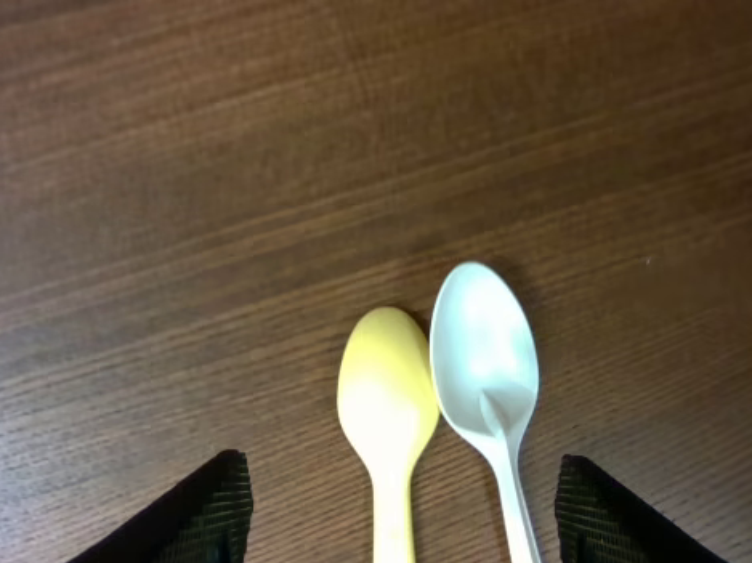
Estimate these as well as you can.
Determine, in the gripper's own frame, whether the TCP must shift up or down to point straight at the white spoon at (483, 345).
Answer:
Down.
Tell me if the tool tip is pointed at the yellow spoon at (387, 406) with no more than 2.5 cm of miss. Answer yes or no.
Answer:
no
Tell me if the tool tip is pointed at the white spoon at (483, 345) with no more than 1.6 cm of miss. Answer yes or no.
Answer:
no
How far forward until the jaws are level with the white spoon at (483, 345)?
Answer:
8.1 cm.
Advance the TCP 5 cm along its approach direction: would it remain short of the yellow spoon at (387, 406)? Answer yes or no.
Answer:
yes
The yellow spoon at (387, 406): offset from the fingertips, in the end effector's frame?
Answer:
Left by 0.5 cm, down by 3.5 cm, forward by 6.6 cm.
